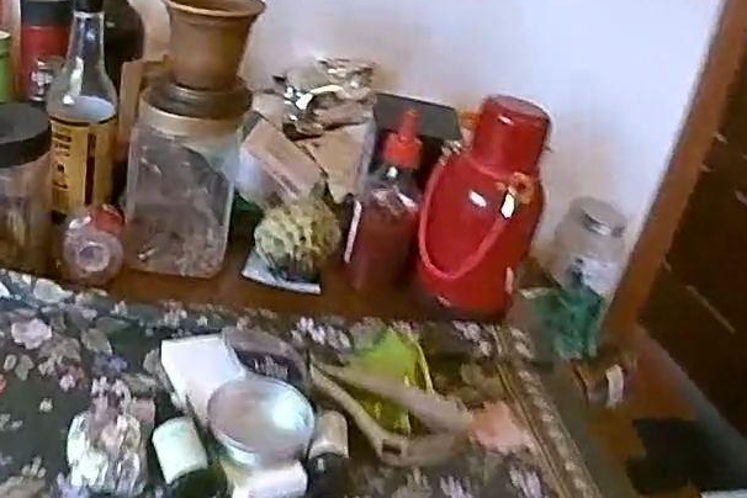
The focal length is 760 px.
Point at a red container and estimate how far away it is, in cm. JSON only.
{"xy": [483, 192], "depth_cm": 61.2}
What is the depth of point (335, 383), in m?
0.54
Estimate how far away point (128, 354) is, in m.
0.57
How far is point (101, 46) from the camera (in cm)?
62.9
